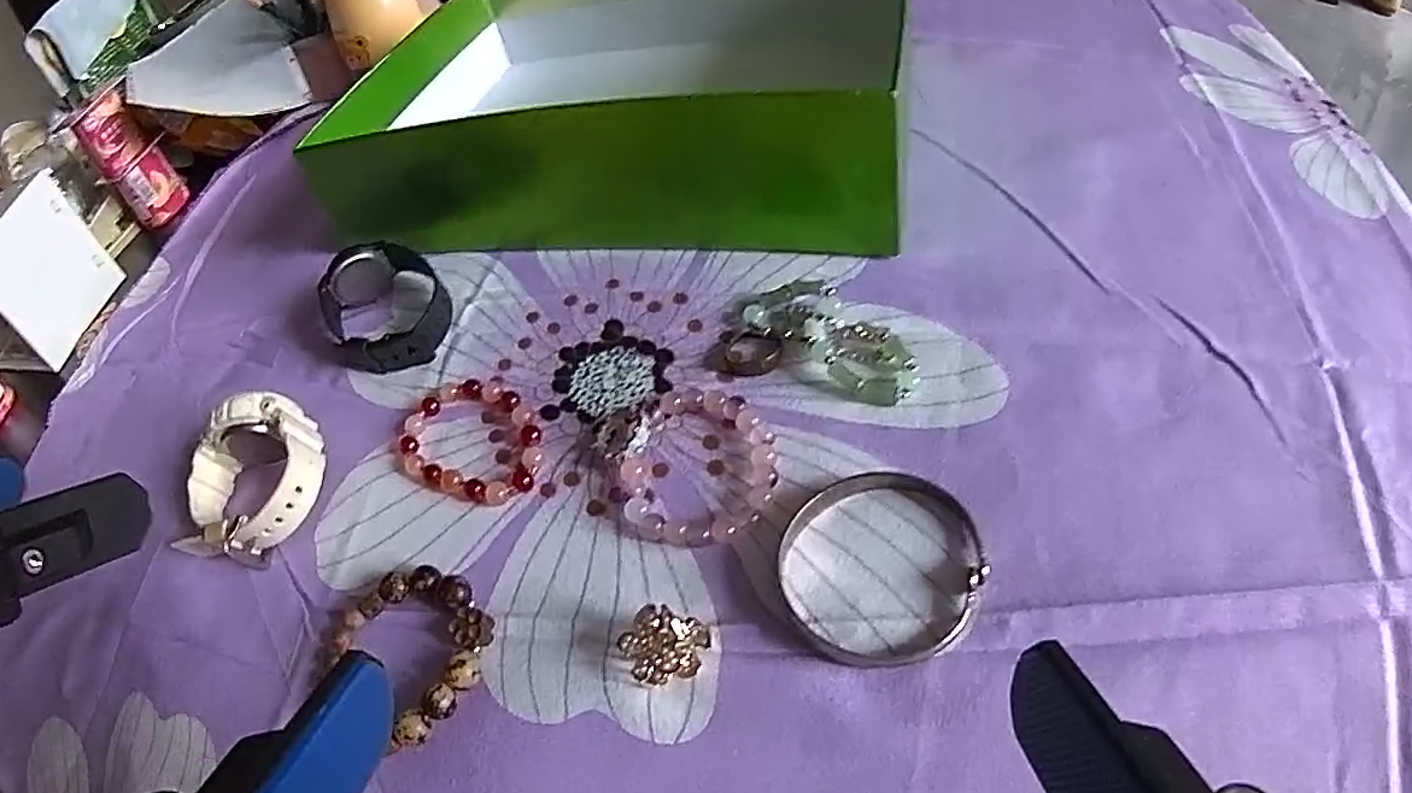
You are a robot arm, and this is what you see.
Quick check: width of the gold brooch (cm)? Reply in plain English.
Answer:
Approximately 2.2 cm.
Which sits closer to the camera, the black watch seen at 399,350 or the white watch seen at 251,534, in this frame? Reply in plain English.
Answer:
The white watch.
